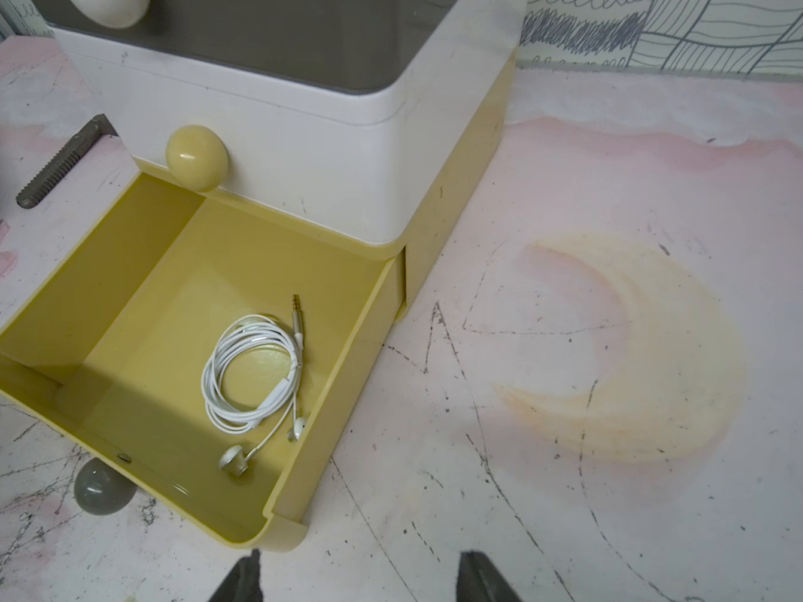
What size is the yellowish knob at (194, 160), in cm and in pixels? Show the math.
Real span ≈ 2.8 cm
Opposite edges: (175, 179), (218, 137)
Apparent span = √((218 - 175)² + (179 - 137)²) = 60 px
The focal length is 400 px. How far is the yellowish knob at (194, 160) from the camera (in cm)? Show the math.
Depth = focal length · real span / apparent span = 400 · 2.8 / 60 = 18.7 cm
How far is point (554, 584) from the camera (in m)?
0.191
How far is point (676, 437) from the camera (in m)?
0.215
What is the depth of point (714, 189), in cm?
28.7
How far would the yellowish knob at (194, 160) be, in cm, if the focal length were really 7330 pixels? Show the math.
Depth = focal length · real span / apparent span = 7330 · 2.8 / 60 = 342.1 cm
